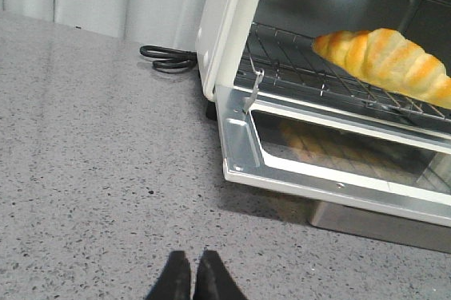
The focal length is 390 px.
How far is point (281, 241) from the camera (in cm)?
26.3
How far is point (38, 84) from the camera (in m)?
0.39
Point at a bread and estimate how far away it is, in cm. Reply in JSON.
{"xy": [381, 57], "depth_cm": 37.6}
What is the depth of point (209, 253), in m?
0.11
